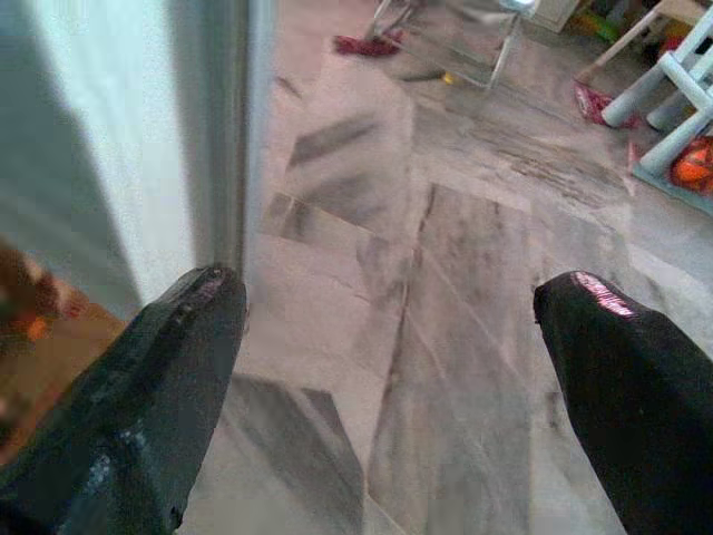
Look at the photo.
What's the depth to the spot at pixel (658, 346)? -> 2.7 in
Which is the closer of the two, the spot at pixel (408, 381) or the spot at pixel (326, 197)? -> The spot at pixel (408, 381)
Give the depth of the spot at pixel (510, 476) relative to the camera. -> 33.8 in
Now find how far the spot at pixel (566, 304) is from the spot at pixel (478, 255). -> 43.3 in
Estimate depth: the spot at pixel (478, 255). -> 45.5 in
